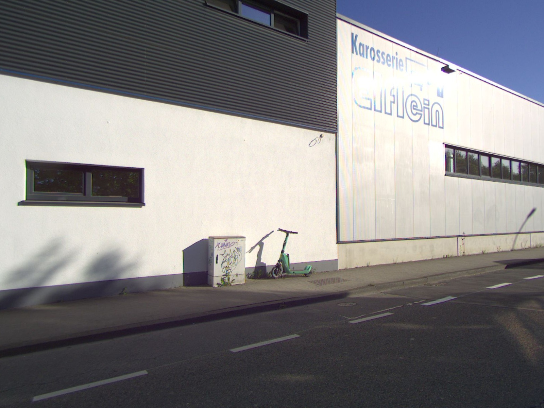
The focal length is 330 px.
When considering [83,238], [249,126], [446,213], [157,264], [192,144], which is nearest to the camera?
[83,238]

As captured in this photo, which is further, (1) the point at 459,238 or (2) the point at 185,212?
(1) the point at 459,238

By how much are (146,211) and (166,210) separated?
0.41 m

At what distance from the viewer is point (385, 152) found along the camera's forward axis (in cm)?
1118

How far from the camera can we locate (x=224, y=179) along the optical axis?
310 inches

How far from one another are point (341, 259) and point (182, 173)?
5.31 metres

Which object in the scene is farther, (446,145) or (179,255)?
(446,145)

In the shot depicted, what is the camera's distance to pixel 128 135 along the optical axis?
6.72 m

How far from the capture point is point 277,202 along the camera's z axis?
8745mm

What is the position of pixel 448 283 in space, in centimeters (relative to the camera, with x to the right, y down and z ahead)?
(411, 179, 789)

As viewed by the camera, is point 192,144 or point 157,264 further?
point 192,144

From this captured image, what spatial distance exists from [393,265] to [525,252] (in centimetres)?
776

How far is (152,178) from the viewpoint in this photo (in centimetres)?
699

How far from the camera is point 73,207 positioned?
618 cm

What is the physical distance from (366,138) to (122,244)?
7.78 meters

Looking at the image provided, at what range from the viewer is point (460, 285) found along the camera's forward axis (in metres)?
7.73

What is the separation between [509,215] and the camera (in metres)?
16.1

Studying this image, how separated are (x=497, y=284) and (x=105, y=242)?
8416mm

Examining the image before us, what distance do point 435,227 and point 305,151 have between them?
6591 mm

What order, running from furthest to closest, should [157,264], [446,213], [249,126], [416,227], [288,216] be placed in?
1. [446,213]
2. [416,227]
3. [288,216]
4. [249,126]
5. [157,264]

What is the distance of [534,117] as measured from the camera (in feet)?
59.4

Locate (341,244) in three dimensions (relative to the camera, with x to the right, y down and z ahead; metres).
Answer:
(2.06, 1.17, 10.02)

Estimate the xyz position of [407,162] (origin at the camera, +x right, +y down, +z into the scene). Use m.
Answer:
(4.74, -1.41, 11.84)
